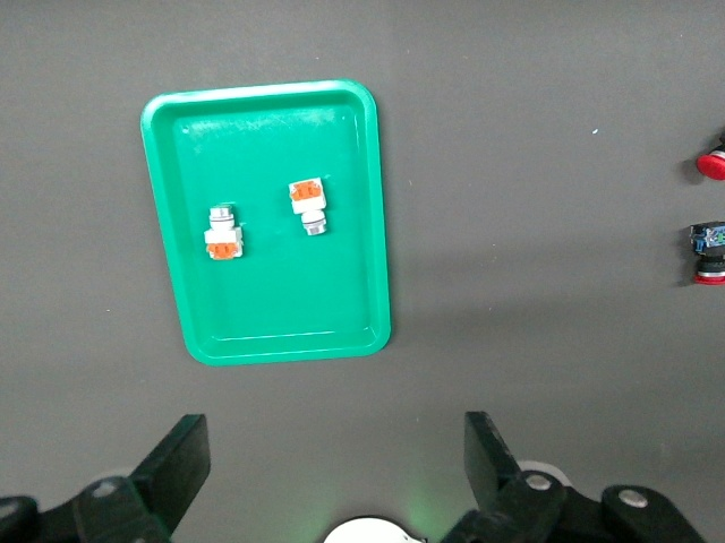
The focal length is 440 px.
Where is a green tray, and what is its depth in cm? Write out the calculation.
Pixel: (303, 296)
Edge pixels: (256, 87), (279, 361)
Size in the image = √((279 − 256)² + (361 − 87)²) = 275 px
True size ≈ 33.0 cm
Depth = focal length × true size ÷ size in the image = 440 × 33.0 ÷ 275 = 52.8 cm
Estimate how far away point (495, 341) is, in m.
0.59
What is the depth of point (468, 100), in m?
0.51
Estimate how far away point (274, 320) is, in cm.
58.0
